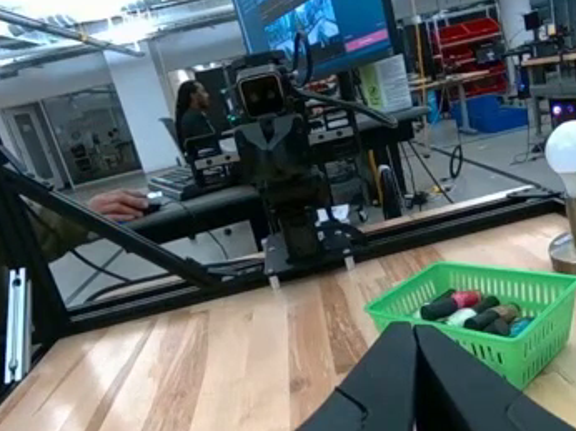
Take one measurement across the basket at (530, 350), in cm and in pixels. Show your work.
Actual size ≈ 16.1 cm
Opposite edges: (383, 294), (566, 337)
Size in the image = sqrt((566 - 383)^2 + (337 - 294)^2) = 188 px
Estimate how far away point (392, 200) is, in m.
1.834
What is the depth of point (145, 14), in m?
4.238
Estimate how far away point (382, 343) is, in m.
0.095
